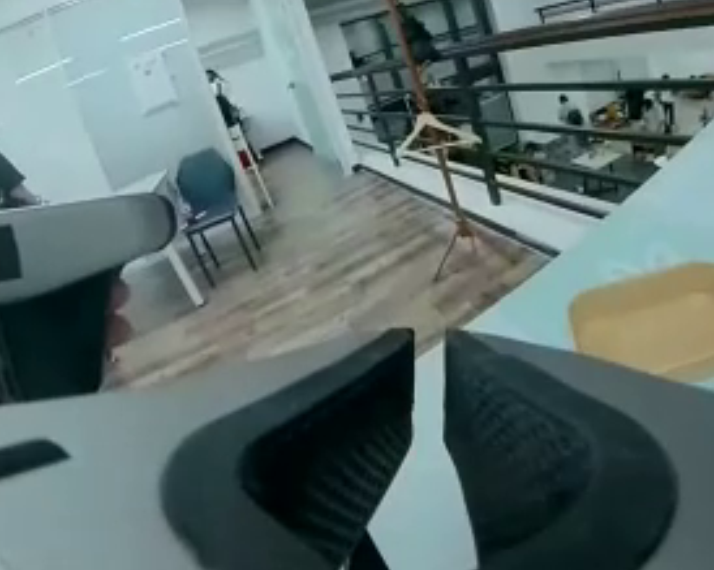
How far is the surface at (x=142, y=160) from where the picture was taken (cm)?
318.6 centimetres

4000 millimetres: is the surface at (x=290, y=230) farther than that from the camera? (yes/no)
No

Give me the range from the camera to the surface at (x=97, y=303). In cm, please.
16.7 centimetres

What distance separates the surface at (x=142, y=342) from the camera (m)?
2.444 metres

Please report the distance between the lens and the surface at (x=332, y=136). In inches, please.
143.2 inches

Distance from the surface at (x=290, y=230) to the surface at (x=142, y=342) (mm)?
1317 millimetres

